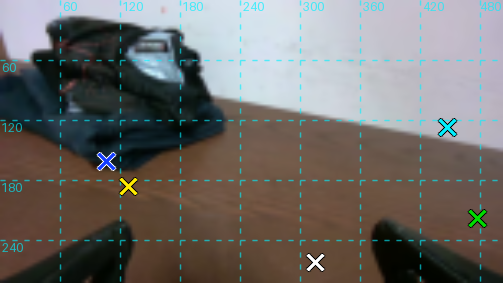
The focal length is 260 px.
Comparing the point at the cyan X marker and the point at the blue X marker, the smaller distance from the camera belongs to the point at the blue X marker.
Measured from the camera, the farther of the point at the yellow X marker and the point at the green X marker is the point at the green X marker.
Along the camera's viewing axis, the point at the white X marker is 28.3 cm out.
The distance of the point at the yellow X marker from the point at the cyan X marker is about 72.9 cm.
